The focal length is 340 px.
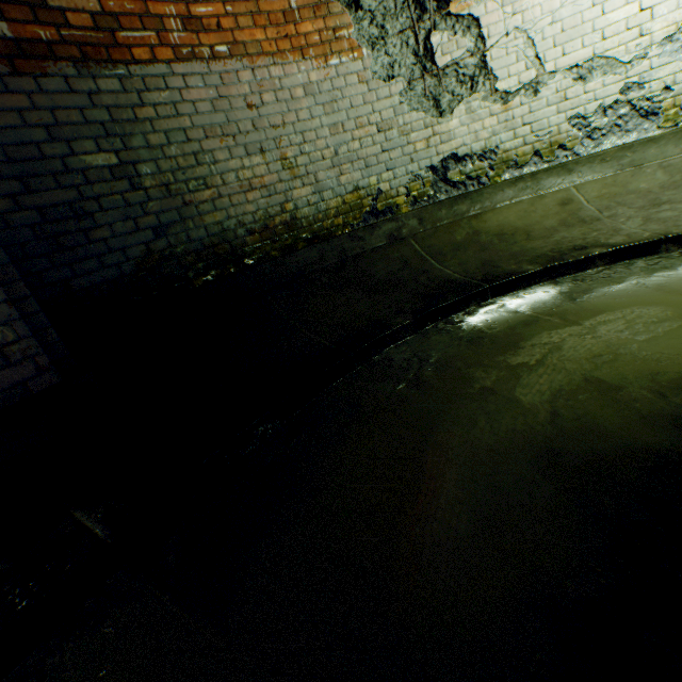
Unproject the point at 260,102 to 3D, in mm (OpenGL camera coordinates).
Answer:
(-724, 2144, -3070)

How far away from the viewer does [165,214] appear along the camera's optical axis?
2758 millimetres

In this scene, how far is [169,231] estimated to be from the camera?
279 centimetres

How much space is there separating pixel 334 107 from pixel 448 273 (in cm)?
199

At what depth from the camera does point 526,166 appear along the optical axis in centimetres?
365

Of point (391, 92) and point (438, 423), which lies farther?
point (391, 92)

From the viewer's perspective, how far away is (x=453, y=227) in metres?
3.64

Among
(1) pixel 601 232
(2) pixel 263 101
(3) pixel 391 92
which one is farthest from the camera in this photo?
(3) pixel 391 92

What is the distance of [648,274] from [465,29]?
286 cm

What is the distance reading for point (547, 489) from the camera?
1.05 meters

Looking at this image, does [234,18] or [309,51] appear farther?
[309,51]

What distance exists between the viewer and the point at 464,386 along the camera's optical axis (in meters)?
1.69

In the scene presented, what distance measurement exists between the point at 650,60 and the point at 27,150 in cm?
503

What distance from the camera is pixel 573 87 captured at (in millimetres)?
3301

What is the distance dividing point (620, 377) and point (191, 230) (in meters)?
3.05

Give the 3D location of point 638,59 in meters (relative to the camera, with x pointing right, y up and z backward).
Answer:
(2.70, 2.55, -3.09)

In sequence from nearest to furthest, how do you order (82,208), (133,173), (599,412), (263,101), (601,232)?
(599,412) → (82,208) → (133,173) → (601,232) → (263,101)

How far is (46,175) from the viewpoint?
2236 mm

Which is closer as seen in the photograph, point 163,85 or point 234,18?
point 163,85

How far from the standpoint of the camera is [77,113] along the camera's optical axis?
2326 millimetres

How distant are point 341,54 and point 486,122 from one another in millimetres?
1594

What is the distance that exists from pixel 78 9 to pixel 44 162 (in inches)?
42.2

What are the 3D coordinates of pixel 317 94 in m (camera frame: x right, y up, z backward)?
(-0.23, 2.36, -3.26)
